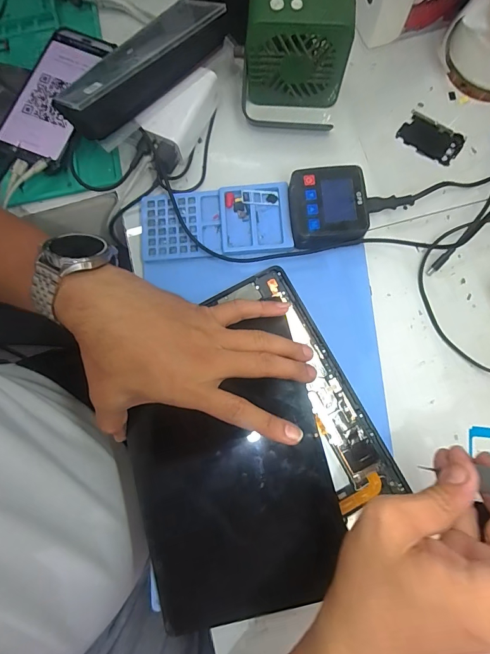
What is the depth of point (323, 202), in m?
0.343
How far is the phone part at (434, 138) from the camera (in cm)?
39.3
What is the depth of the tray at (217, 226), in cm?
36.9
